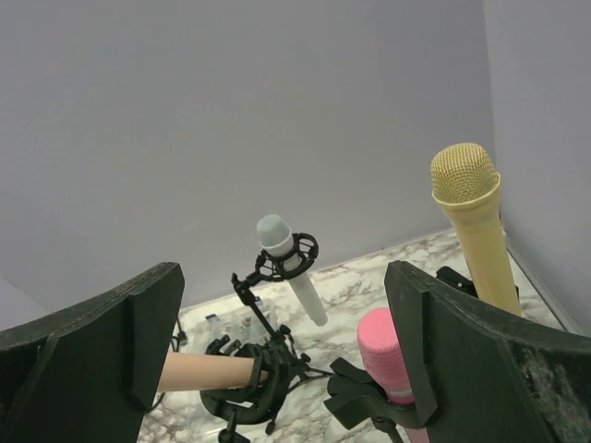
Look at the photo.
Guess how far the white microphone at x=277, y=234 is from the lens. Report lengths in cm. Return JSON. -> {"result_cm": 51.4}
is the camera less than 20 cm away from the yellow microphone at x=467, y=213
Return JSON. -> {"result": false}
The pink microphone at x=384, y=355 from the surface at x=310, y=323, distance? Report lengths in cm. Return JSON. -> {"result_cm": 57.3}
